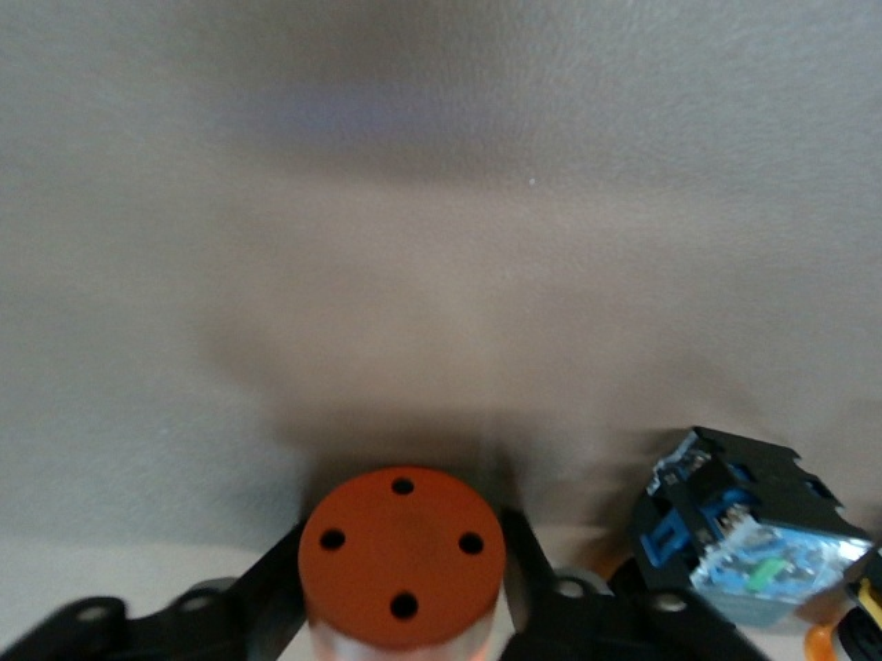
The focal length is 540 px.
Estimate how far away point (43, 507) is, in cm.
13.6
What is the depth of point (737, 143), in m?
0.09
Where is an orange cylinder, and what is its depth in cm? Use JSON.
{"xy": [403, 547], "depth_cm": 11.8}
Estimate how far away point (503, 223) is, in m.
0.10
